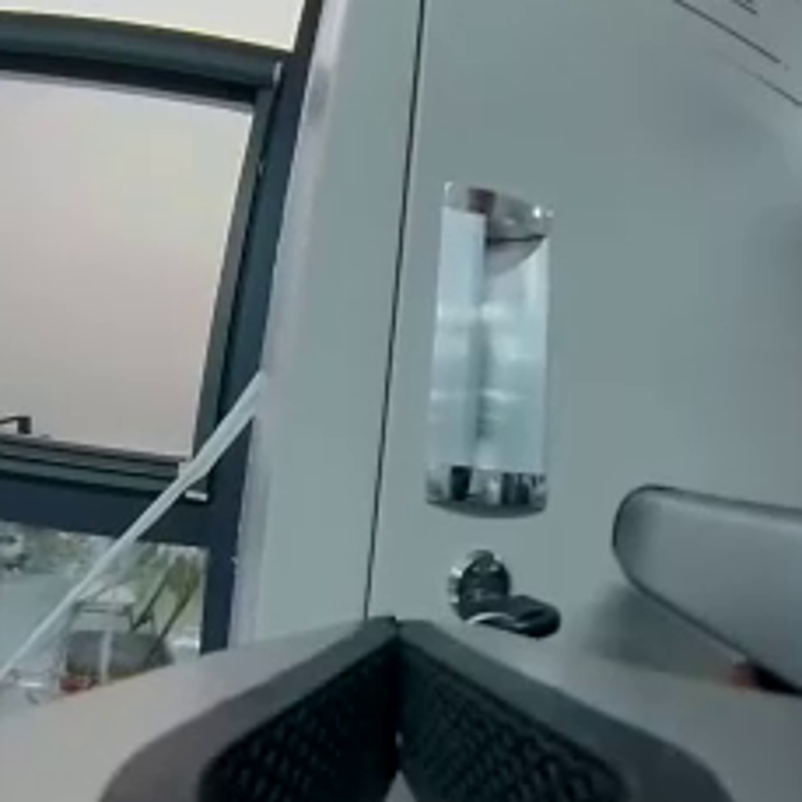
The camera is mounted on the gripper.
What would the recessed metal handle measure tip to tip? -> Approx. 11.1 cm
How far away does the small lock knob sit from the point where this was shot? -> Approx. 15.0 cm
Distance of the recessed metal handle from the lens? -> Approx. 17.1 cm
